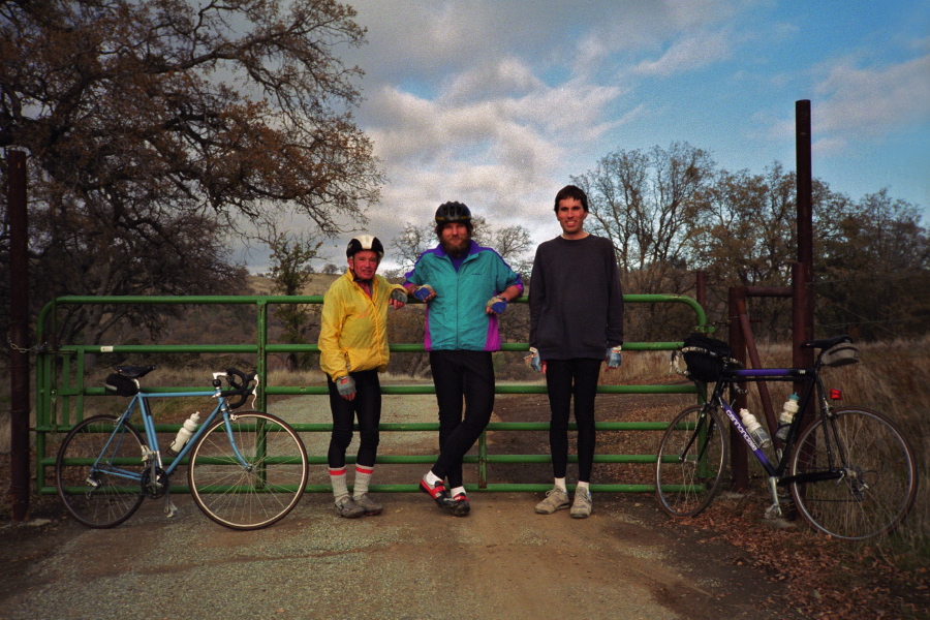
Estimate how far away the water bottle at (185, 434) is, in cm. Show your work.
Endpoints: (199, 413), (171, 450)
Real size ≈ 34.9 cm
Size in the image = sqrt((199 - 171)^2 + (450 - 413)^2) = 46 px
Focal length ≈ 660 px
Distance = focal length * real size / size in the image = 660 * 34.9 / 46 = 500.7 cm
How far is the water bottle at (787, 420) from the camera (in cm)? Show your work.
Endpoints: (796, 393), (777, 438)
Real size ≈ 33.7 cm
Size in the image = sqrt((796 - 777)^2 + (438 - 393)^2) = 49 px
Distance = focal length * real size / size in the image = 660 * 33.7 / 49 = 453.9 cm
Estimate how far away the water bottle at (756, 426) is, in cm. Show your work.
Endpoints: (740, 408), (767, 446)
Real size ≈ 32.8 cm
Size in the image = sqrt((767 - 740)^2 + (446 - 408)^2) = 47 px
Distance = focal length * real size / size in the image = 660 * 32.8 / 47 = 460.6 cm
